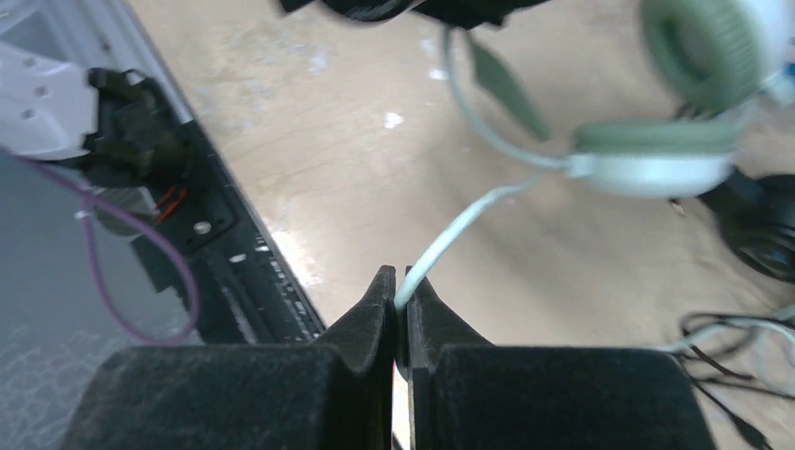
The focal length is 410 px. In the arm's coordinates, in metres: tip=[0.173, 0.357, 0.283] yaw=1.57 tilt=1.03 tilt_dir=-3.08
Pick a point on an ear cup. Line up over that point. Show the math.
Ear cup: at (711, 52)
Spot straight below the gripper: (428, 280)
Gap right in the picture: about 0.184 m
Gap up in the picture: about 0.140 m
Picture right, in the arm's axes = (cos(yaw), sin(yaw)) = (cos(1.57), sin(1.57)) = (0.001, 1.000)
Picture up, in the arm's axes = (-sin(yaw), cos(yaw)) = (-1.000, 0.001)
Move = gap right * picture right + gap up * picture up = 0.184 * (0.001, 1.000) + 0.140 * (-1.000, 0.001) = (-0.140, 0.184) m
Goal = tip + move = (0.173, 0.357) + (-0.140, 0.184) = (0.033, 0.541) m
Distance to move = sqrt((-0.140)^2 + 0.184^2) = 0.231 m
Lined up to begin with (within 0.02 m)? 0.231 >= 0.02, so no
